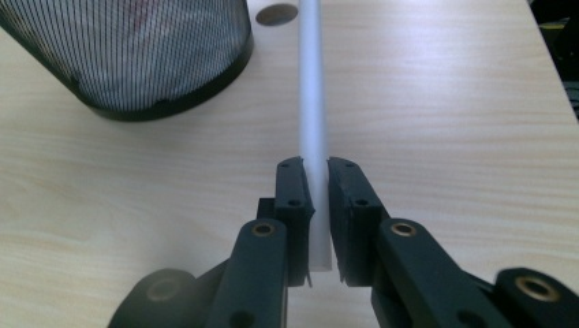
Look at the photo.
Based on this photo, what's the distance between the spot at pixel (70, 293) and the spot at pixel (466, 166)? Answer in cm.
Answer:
27.0
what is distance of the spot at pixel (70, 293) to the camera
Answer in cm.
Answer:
18.7
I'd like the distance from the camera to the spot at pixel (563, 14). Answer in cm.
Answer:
102.4
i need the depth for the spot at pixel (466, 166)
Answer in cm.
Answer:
19.7
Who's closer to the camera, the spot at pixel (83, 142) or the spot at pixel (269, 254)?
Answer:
spot at pixel (269, 254)
